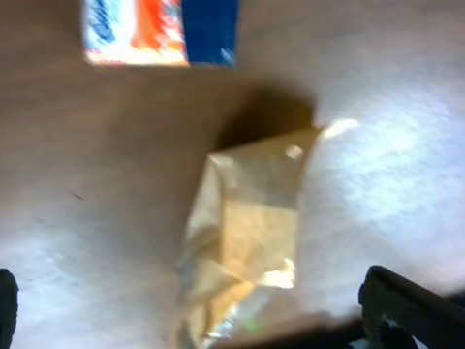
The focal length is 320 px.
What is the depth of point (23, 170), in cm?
22.5
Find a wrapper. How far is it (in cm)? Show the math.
Location: (139, 32)
Edge pixels: (82, 32), (233, 32)
Span in the image = 233 - 82 = 151 px
Actual span ≈ 7.1 cm
Depth = focal length · actual span / span in the image = 320 · 7.1 / 151 = 15.0 cm
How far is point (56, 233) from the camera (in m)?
0.252
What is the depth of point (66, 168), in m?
0.229
